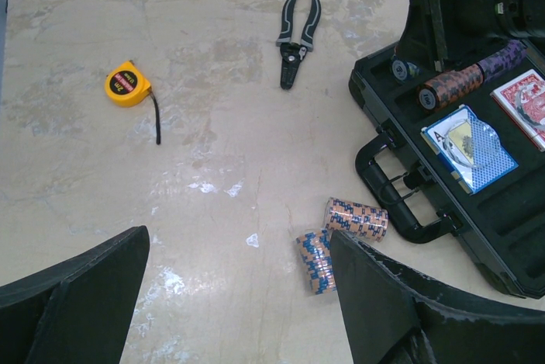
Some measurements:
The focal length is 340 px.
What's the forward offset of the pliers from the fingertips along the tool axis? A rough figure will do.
392 millimetres.

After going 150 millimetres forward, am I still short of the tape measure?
Yes.

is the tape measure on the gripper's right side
No.

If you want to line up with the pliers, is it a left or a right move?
Right.

